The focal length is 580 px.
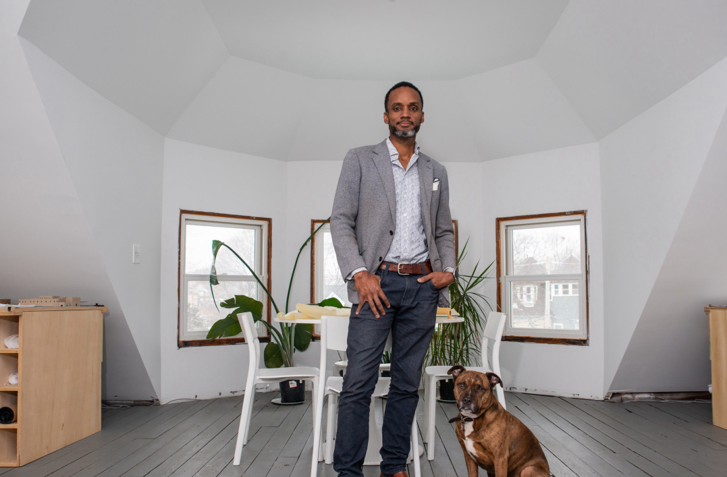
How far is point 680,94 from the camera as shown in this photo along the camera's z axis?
3327 mm

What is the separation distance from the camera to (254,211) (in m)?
5.06

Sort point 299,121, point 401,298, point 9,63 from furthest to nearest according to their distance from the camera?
1. point 299,121
2. point 9,63
3. point 401,298

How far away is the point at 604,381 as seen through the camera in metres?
4.46

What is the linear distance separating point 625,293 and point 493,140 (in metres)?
1.72

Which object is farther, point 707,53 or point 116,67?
point 116,67

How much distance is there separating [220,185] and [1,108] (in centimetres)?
197

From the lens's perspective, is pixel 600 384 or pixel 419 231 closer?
pixel 419 231

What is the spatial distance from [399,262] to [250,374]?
1.20 metres

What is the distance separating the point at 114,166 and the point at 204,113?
1.01 metres

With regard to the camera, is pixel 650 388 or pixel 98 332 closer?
pixel 98 332

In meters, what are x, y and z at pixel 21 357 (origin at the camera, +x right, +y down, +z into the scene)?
(-1.70, 0.59, 2.92)

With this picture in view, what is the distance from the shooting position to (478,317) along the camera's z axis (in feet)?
15.4

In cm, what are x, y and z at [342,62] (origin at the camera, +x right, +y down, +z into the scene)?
(-16, -138, 453)

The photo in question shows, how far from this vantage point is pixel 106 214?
3.71 metres

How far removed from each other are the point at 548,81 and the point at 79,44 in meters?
3.21

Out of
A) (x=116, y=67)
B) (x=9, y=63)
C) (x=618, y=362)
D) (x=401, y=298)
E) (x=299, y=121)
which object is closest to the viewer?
(x=401, y=298)

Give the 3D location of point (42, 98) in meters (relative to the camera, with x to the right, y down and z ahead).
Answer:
(-1.64, -0.72, 3.02)

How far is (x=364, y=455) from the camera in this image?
216 cm

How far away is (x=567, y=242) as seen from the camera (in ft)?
15.9

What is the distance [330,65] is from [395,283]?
2.87 meters

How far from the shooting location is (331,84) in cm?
490

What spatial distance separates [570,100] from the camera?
4.39 metres
